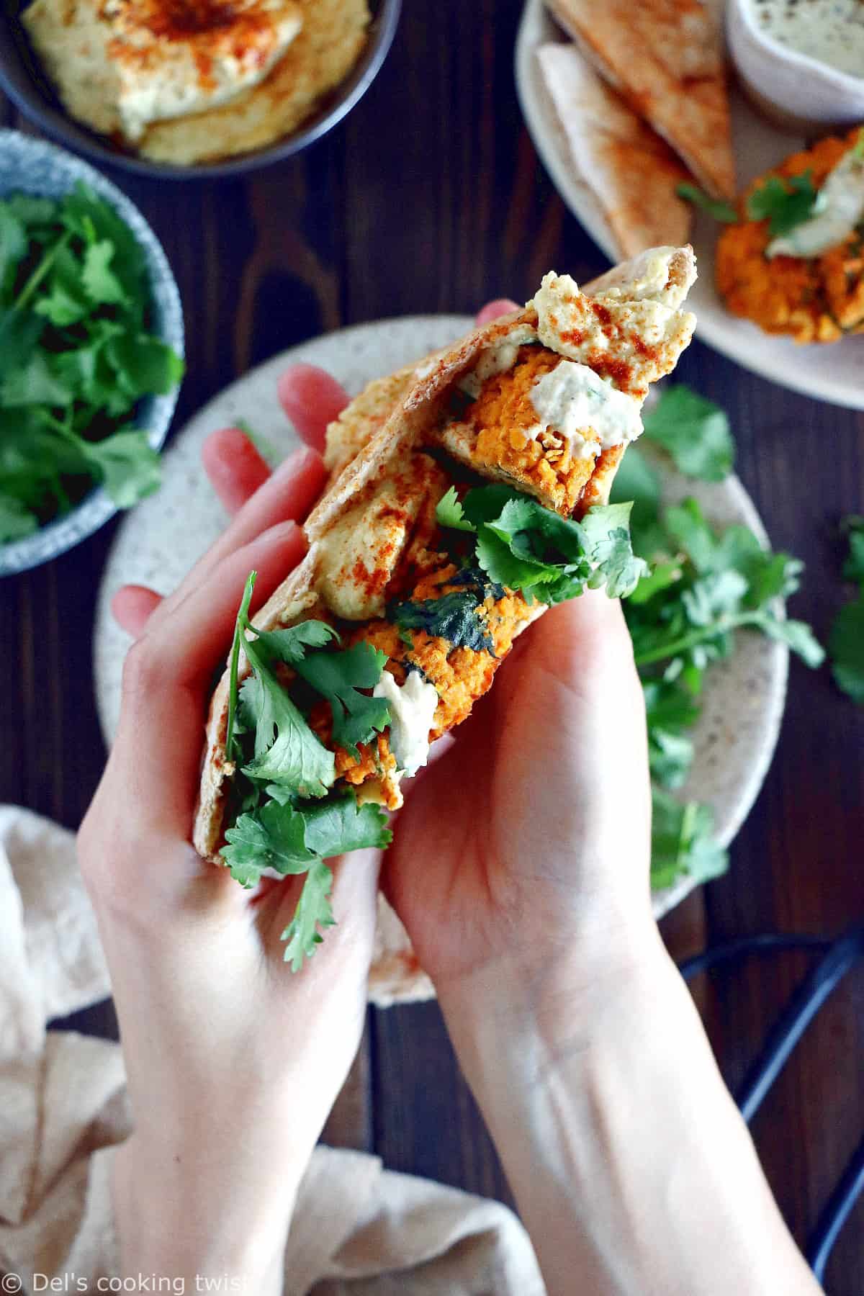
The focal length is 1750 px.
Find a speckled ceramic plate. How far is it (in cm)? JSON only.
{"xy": [359, 362], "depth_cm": 59.3}
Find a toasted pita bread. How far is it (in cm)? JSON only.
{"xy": [400, 445], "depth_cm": 45.7}
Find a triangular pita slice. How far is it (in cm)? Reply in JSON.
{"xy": [615, 155], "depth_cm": 57.8}
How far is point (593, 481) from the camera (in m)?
0.443
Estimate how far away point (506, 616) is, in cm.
44.9
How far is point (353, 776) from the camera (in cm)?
44.4
